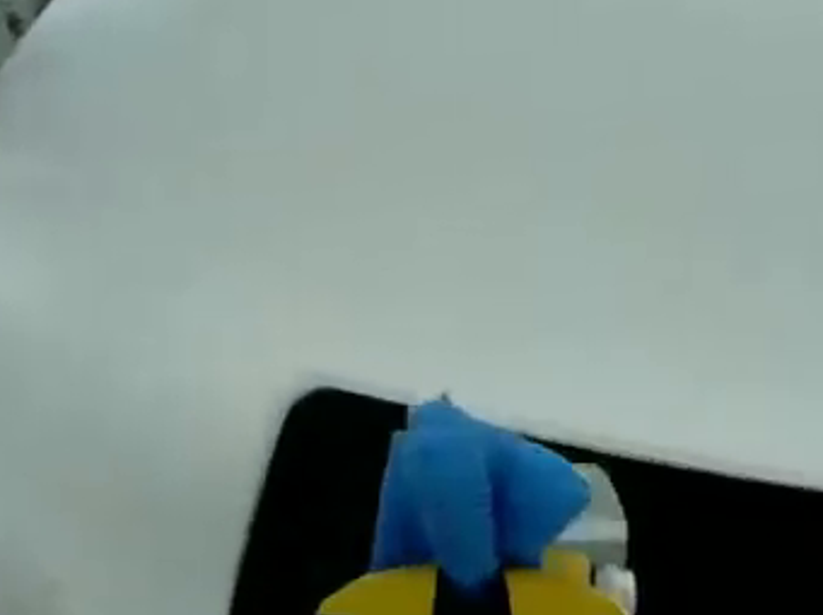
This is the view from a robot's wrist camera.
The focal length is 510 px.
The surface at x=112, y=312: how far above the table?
It's 0mm up.

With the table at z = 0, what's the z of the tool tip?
I'd estimate 18mm.

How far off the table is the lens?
It's 156mm up.

